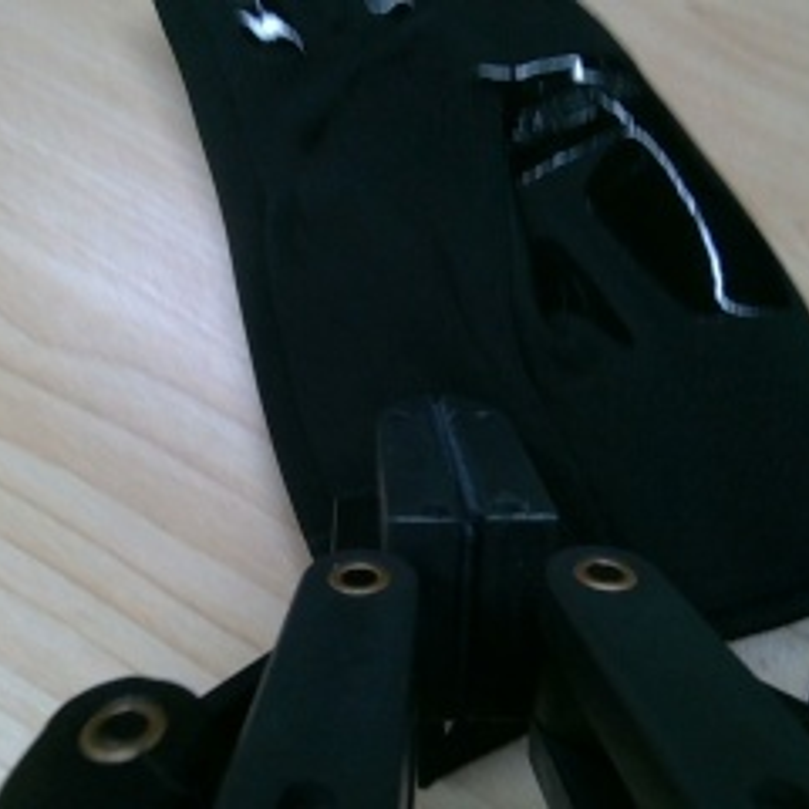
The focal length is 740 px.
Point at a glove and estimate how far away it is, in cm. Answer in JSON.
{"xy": [500, 251], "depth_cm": 14.3}
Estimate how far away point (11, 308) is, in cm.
14.3
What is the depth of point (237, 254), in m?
0.14
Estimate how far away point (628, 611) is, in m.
0.06
